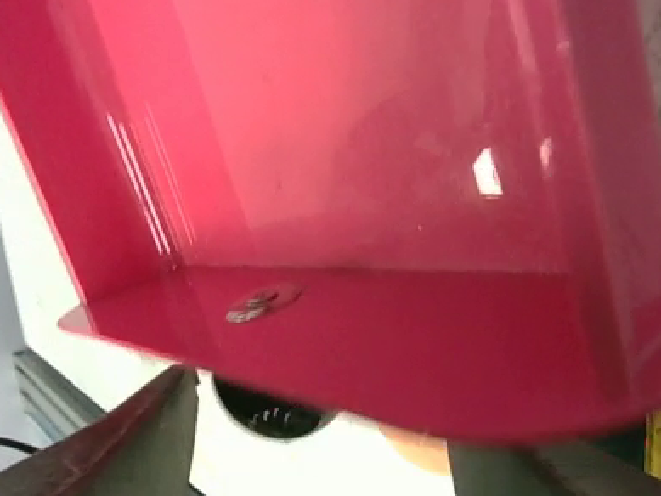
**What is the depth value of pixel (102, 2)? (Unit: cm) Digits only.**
19.0

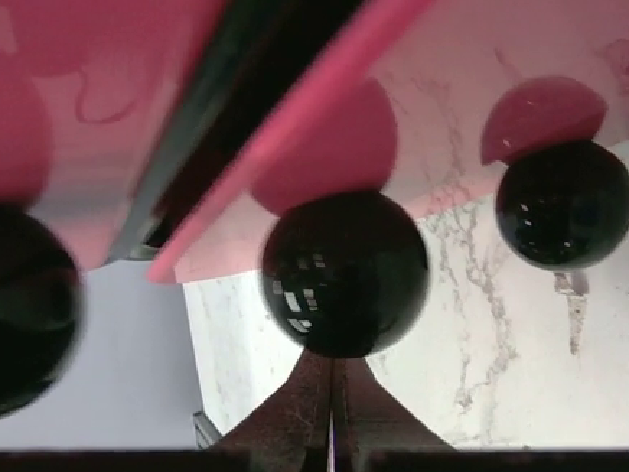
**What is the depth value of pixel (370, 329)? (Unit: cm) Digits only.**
10.0

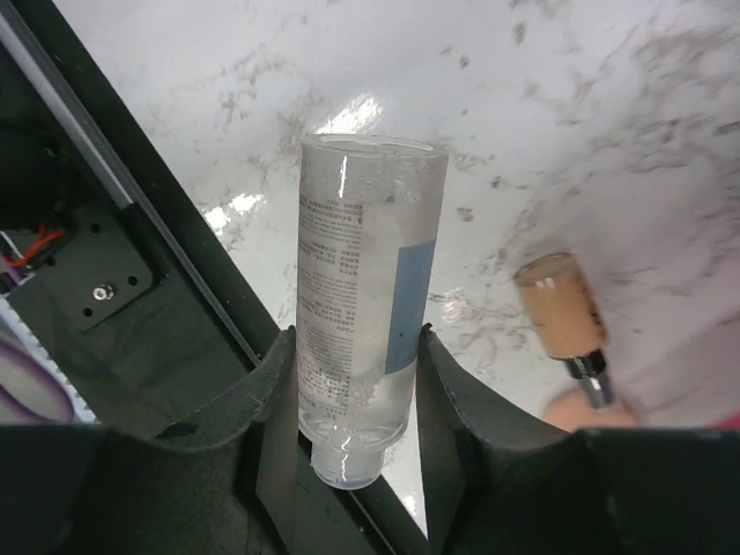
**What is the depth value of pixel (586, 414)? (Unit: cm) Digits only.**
27.8

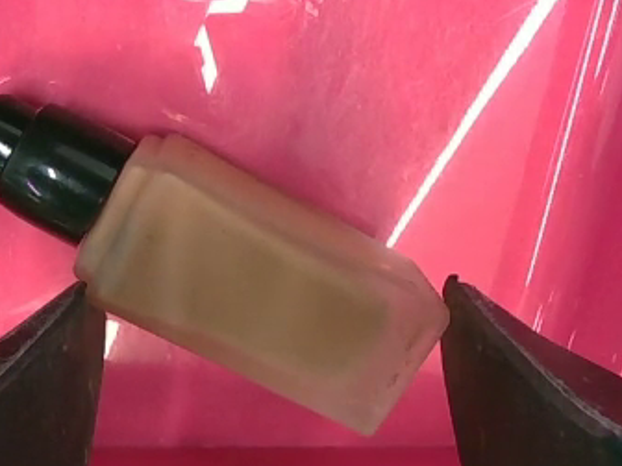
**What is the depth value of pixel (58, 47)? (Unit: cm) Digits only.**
14.2

